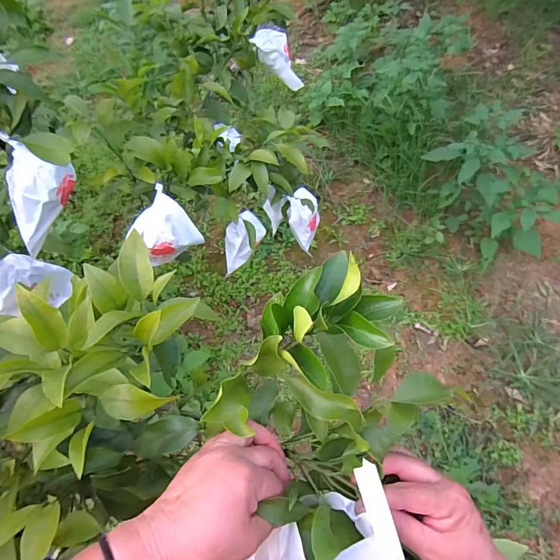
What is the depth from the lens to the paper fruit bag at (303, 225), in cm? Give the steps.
Edge pixels: (299, 187), (309, 255)
Physical size across the line of sight ≈ 17.6 cm
Size in the image = sqrt((309 - 299)^2 + (255 - 187)^2) = 69 px
Focal length ≈ 380 px
Depth = focal length * physical size / size in the image = 380 * 17.6 / 69 = 96.9 cm
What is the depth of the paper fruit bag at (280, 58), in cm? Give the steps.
Edge pixels: (261, 27), (297, 90)
Physical size across the line of sight ≈ 18.5 cm
Size in the image = sqrt((297 - 261)^2 + (90 - 27)^2) = 73 px
Depth = focal length * physical size / size in the image = 380 * 18.5 / 73 = 96.3 cm
